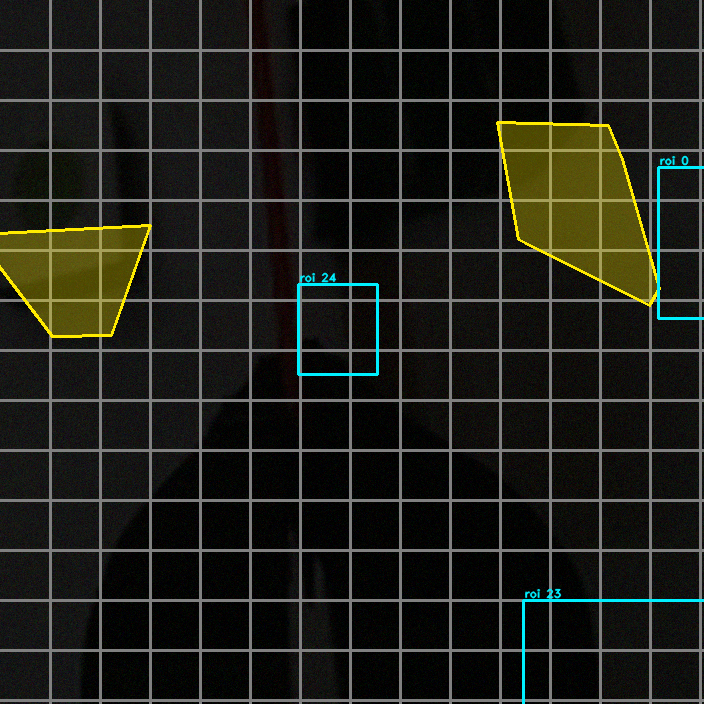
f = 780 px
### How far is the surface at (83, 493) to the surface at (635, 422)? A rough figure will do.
143 mm

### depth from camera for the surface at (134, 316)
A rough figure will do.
206 mm

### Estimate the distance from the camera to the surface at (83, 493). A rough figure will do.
200 mm

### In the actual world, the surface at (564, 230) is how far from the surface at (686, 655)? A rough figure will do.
84 mm

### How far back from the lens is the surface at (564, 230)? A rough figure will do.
216 mm

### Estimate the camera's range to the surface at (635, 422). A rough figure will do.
210 mm

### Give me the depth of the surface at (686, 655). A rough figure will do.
203 mm

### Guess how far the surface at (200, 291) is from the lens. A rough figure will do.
207 mm

